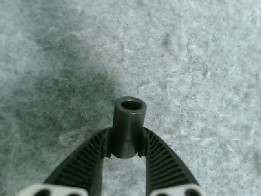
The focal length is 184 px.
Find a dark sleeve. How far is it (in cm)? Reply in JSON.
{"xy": [129, 123], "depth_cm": 10.8}
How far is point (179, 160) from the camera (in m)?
0.093
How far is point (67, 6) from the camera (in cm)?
16.8
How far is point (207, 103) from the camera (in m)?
0.171
